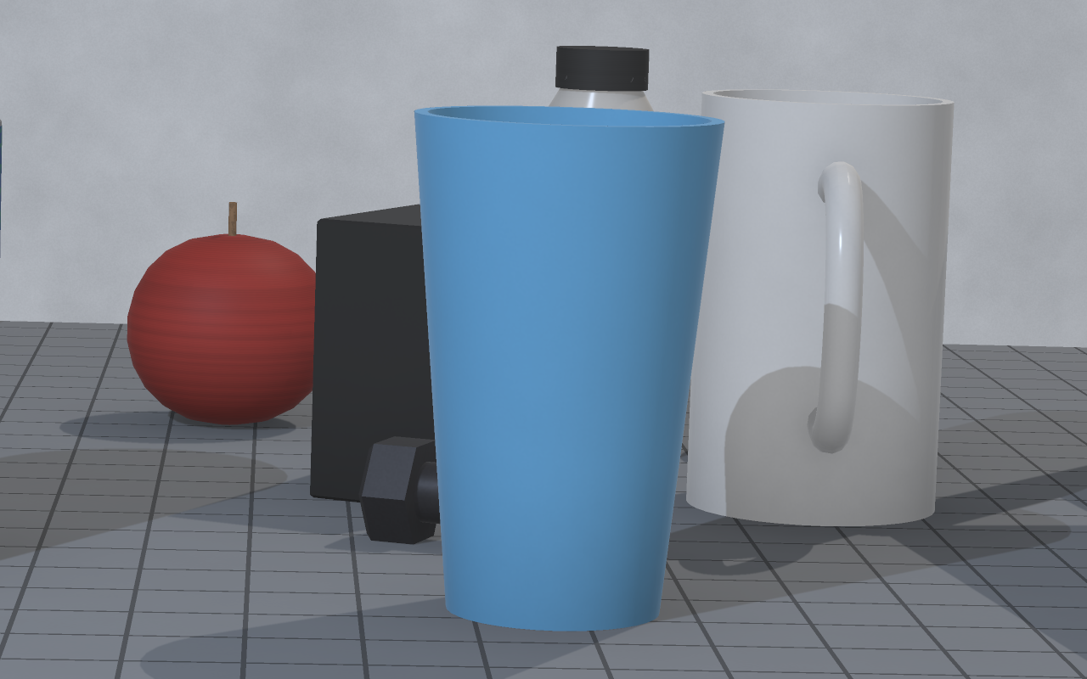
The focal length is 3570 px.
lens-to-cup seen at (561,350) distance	79.0 centimeters
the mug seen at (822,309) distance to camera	94.5 centimeters
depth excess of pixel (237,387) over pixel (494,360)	27.6 centimeters
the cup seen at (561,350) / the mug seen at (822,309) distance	17.0 centimeters
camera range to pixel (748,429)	95.5 centimeters
